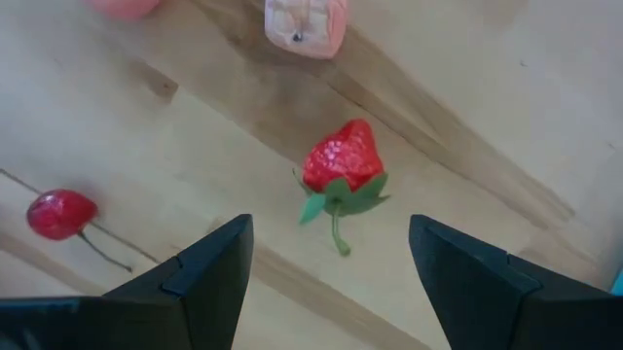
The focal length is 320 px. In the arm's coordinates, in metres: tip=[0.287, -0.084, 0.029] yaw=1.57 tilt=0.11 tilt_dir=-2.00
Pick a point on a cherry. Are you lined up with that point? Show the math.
Cherry: pixel (59, 214)
Where the gripper would land: (341, 214)
Offset right in the image: about -0.121 m
Offset up in the image: about -0.008 m
Image right, in the arm's axes = (cos(yaw), sin(yaw)) = (cos(1.57), sin(1.57)) = (0.001, 1.000)
Image up, in the arm's axes = (-sin(yaw), cos(yaw)) = (-1.000, 0.001)
Move = offset right * image right + offset up * image up = -0.121 * (0.001, 1.000) + (-0.008) * (-1.000, 0.001) = (0.008, -0.121) m
Target = tip + move = (0.287, -0.084) + (0.008, -0.121) = (0.295, -0.205) m
Length of the move = sqrt(0.008^2 + (-0.121)^2) = 0.121 m
Lined up (within 0.02 m)? 0.121 >= 0.02, so no
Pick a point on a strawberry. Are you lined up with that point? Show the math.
Strawberry: pixel (340, 166)
Where the gripper would land: (341, 214)
Offset right in the image: about -0.001 m
Offset up in the image: about 0.018 m
Image right, in the arm's axes = (cos(yaw), sin(yaw)) = (cos(1.57), sin(1.57)) = (0.001, 1.000)
Image up, in the arm's axes = (-sin(yaw), cos(yaw)) = (-1.000, 0.001)
Move = offset right * image right + offset up * image up = -0.001 * (0.001, 1.000) + 0.018 * (-1.000, 0.001) = (-0.018, -0.001) m
Target = tip + move = (0.287, -0.084) + (-0.018, -0.001) = (0.269, -0.085) m
Length of the move = sqrt((-0.018)^2 + (-0.001)^2) = 0.018 m
Lined up (within 0.02 m)? 0.018 < 0.02, so yes
